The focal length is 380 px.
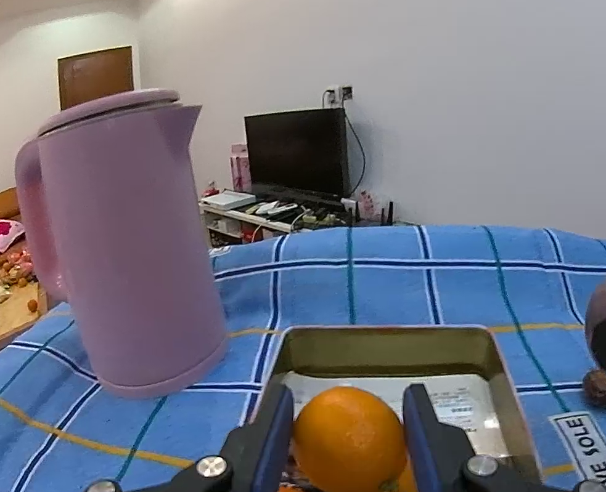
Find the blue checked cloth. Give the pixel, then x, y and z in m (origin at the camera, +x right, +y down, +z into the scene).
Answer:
(420,279), at (0.114, 0.032, 0.353)

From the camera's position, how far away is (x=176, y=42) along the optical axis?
9.598ft

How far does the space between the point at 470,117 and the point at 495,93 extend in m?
0.15

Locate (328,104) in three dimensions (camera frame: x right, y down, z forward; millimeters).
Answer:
(115, -722, 1822)

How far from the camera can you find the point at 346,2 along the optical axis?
5.204ft

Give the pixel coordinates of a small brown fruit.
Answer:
(605, 388)

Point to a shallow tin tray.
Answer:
(389,336)

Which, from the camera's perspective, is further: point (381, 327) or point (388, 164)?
point (388, 164)

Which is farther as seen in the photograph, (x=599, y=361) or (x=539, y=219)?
(x=539, y=219)

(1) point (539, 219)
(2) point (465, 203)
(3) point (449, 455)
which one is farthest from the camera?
(2) point (465, 203)

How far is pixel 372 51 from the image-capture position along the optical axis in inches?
62.09

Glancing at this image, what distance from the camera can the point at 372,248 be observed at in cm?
38.4

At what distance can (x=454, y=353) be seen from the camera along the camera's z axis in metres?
0.25

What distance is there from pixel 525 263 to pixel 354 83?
1.58 metres

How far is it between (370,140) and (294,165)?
1.439ft

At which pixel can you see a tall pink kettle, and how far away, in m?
[124,249], 0.240 m

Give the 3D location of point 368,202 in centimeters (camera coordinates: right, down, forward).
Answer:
(29.5, -19.9, 168.7)

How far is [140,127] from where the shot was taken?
0.23 m

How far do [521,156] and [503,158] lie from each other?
75 mm

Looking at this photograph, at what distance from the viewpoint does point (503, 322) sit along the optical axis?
306mm

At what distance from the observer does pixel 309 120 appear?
180.9cm
